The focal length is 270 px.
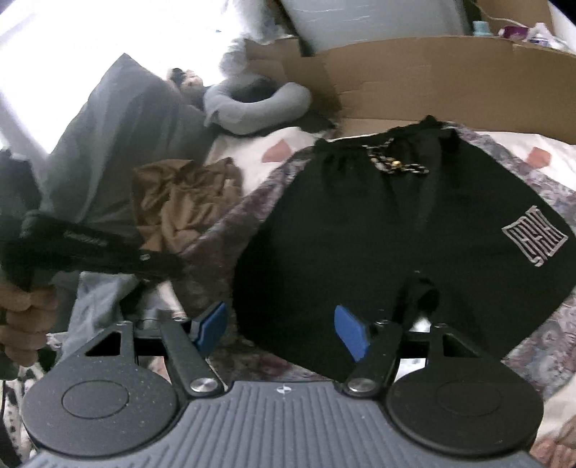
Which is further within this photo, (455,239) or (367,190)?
(367,190)

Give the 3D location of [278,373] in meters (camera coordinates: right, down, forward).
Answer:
(-0.008, 0.152, 0.290)

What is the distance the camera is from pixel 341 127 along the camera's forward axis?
68.5cm

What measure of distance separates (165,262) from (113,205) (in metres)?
0.51

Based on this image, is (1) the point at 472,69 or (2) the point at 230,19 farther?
(2) the point at 230,19

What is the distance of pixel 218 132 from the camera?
686 mm

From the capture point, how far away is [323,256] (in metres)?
0.38

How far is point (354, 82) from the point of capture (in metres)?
0.60

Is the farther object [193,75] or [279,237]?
[193,75]

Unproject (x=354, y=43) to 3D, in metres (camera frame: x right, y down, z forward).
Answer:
(0.168, -0.490, 0.503)

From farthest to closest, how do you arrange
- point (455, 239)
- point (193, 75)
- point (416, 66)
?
1. point (193, 75)
2. point (416, 66)
3. point (455, 239)

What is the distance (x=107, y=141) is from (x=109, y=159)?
50mm

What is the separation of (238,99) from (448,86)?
0.55m

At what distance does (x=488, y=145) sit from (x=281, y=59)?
1.953ft

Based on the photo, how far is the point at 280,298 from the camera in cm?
36.3

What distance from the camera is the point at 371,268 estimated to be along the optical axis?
0.33 m

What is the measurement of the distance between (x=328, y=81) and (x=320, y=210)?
18.05 inches

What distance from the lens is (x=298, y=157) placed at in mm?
556

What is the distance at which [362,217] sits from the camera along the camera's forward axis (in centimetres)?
39.0

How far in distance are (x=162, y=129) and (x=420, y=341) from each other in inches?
28.89

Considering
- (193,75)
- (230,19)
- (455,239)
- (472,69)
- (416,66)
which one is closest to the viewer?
(455,239)

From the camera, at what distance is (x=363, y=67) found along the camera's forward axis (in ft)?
1.79

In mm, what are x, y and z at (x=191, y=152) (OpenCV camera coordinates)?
(-249, -244, 650)
